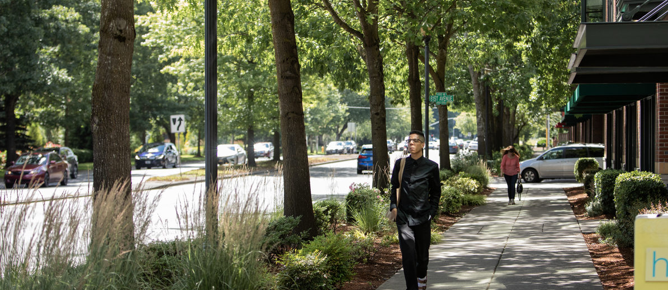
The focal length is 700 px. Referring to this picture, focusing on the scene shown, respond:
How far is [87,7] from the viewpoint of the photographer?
3732 cm

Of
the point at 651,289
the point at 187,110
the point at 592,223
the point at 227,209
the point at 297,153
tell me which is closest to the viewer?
the point at 651,289

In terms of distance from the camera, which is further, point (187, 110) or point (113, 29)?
point (187, 110)

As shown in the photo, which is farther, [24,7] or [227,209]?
[24,7]

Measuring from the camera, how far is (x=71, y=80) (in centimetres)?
3509

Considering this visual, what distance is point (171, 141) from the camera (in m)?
66.2

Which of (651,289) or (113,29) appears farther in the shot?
(113,29)

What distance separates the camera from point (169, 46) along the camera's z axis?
3293 cm

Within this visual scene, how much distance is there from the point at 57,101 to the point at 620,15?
35147 mm

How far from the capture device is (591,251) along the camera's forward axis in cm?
997

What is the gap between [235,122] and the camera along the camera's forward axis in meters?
39.0

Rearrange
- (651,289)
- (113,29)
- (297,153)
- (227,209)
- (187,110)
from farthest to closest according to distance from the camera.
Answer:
(187,110) > (297,153) > (113,29) > (227,209) > (651,289)

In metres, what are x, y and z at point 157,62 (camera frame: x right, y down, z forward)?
(-12.66, -5.95, 50.74)

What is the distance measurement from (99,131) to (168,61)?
4594 centimetres

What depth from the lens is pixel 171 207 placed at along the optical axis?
17572mm

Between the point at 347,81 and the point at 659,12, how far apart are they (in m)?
9.73

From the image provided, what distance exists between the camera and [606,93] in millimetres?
14019

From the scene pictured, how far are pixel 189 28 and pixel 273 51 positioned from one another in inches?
514

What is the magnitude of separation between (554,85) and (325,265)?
1787cm

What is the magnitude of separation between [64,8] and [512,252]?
29.1 m

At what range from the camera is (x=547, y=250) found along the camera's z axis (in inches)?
399

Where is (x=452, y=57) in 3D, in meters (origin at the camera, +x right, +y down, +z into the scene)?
(4.45, -3.27, 26.25)

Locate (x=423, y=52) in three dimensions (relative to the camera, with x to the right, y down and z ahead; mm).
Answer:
(2945, -3055, 23055)
